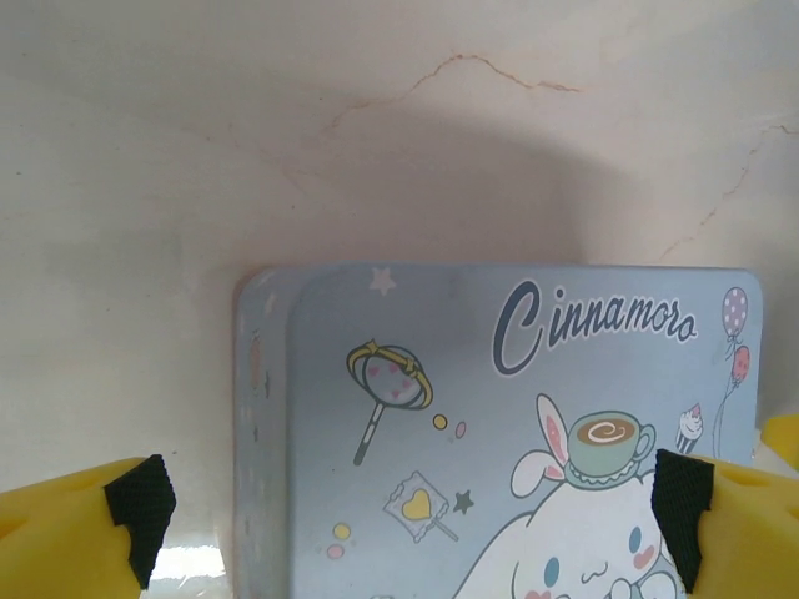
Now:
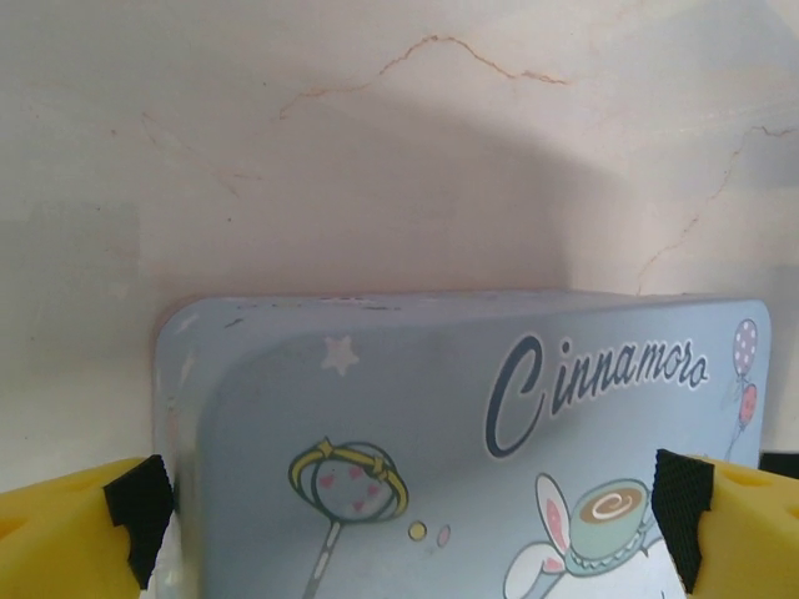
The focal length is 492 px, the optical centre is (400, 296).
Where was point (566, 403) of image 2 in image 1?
[561, 339]
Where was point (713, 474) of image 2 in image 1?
on the gripper
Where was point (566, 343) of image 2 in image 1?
[560, 290]
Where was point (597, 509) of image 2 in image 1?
[592, 433]
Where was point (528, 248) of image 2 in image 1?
[546, 237]
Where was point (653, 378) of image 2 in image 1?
[641, 328]
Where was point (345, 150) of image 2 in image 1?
[385, 151]
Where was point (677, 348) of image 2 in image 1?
[664, 305]
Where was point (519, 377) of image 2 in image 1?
[520, 313]
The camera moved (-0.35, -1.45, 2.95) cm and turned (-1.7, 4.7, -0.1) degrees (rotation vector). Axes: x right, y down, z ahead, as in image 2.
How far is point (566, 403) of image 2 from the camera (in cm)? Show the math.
In image 1: (561, 339)
Lens distortion: small
Corrected for the turn = (561, 339) rotated by (1.7, -4.7, 0.1) degrees = (517, 324)
Shift in y = 324 - 403 = -79 px
Pixels from centre = 324 - 296 = 28 px
Depth = (focal length * move down - pixels from centre * move ahead) / shift = (492 * (-1.45) - 28 * 2.95) / (-79) = (-713.4 - 82.6) / (-79) = -796 / (-79) = 10.1 cm
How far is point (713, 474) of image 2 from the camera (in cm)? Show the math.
In image 1: it moves with the camera, so can't triangulate
Depth by eye ~ 7.8 cm
